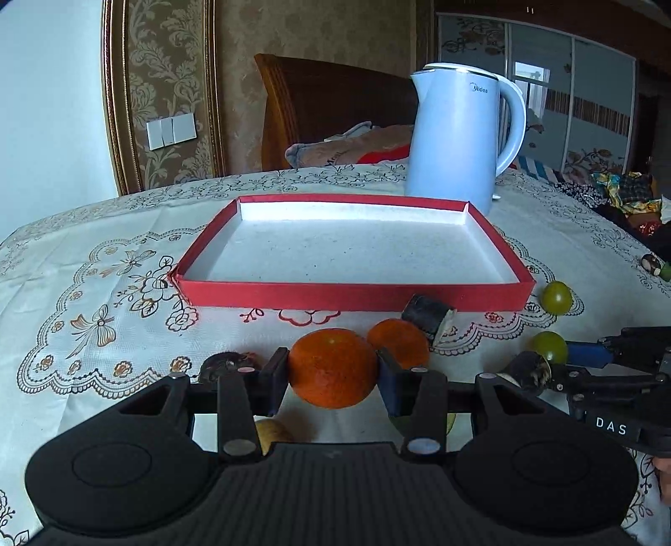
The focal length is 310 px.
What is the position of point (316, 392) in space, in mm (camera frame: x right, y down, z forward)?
(-7, 49, 130)

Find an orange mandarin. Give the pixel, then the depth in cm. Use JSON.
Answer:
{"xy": [334, 368], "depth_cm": 13.0}

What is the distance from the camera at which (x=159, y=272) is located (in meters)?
0.310

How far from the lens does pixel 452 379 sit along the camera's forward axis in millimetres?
204

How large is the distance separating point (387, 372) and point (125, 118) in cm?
94.9

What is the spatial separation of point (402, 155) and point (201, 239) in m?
1.192

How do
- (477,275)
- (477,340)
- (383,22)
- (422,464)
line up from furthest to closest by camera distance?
(383,22) → (477,275) → (477,340) → (422,464)

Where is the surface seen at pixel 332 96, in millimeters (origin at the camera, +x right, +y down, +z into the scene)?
(1, -889, 1346)

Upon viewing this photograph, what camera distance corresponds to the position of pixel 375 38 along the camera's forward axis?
1.654 meters

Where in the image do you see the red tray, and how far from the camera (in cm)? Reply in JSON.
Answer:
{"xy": [357, 294], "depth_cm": 24.5}

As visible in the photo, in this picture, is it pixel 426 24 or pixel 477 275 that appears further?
pixel 426 24

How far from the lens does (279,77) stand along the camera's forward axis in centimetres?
105.1

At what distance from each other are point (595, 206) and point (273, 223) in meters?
1.249

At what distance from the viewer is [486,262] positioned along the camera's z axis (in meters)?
0.329

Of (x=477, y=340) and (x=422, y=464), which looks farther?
(x=477, y=340)

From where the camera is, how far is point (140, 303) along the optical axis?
0.265 metres

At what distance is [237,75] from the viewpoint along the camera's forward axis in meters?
0.982

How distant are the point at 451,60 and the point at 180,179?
3.422 metres

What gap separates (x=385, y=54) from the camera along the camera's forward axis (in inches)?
71.99

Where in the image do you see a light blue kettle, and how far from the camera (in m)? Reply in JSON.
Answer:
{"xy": [459, 135], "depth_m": 0.392}
